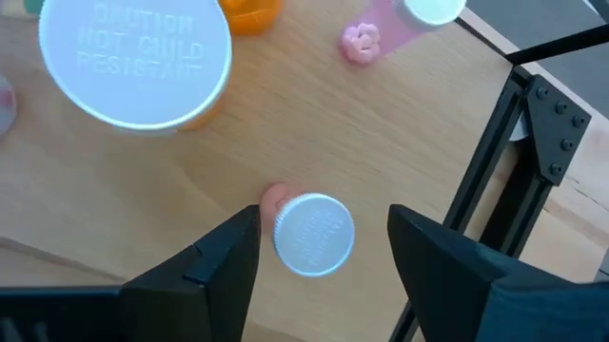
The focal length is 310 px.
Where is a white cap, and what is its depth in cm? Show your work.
Position in the image: (138, 52)
Edges: (47, 65), (229, 65)
Apparent span = 229 − 47 = 182 px
True span ≈ 4.4 cm
Distance = focal length × true span ÷ apparent span = 310 × 4.4 ÷ 182 = 7.5 cm
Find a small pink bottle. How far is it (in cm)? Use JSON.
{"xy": [394, 20], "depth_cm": 11.4}
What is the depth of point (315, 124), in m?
0.160
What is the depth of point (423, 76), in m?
0.172
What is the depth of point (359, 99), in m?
0.164
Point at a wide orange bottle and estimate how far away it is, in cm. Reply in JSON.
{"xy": [250, 14], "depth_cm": 13.9}
